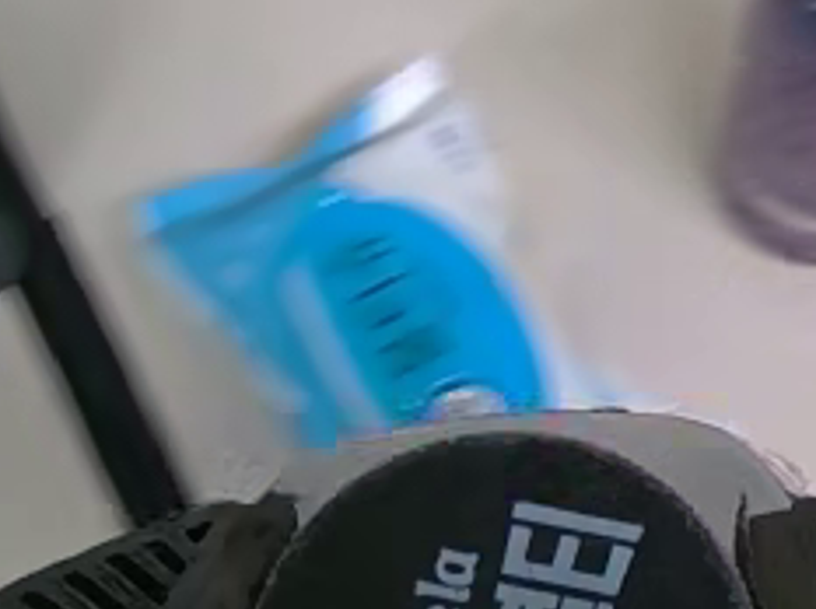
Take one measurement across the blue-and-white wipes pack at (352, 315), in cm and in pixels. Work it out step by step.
Real span ≈ 6.2 cm
Opposite edges: (251, 366), (502, 240)
Span in pixels = √((502 - 251)² + (366 - 240)²) = 281 px
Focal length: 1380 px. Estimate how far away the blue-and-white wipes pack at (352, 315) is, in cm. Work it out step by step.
Distance from the camera = focal length · real span / span in pixels = 1380 · 6.2 / 281 = 30.4 cm
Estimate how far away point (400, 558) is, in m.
0.10
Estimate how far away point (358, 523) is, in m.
0.10
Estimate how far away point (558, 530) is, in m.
0.10
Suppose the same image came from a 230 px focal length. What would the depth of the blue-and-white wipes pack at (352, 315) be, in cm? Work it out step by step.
Distance from the camera = focal length · real span / span in pixels = 230 · 6.2 / 281 = 5.1 cm
